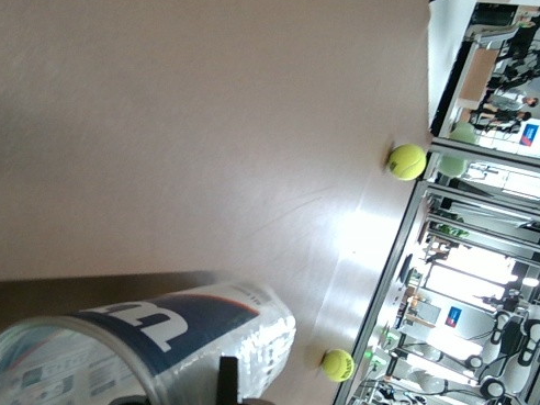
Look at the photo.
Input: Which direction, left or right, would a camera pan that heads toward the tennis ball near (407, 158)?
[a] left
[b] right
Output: b
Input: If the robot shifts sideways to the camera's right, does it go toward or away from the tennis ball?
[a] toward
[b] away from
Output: a
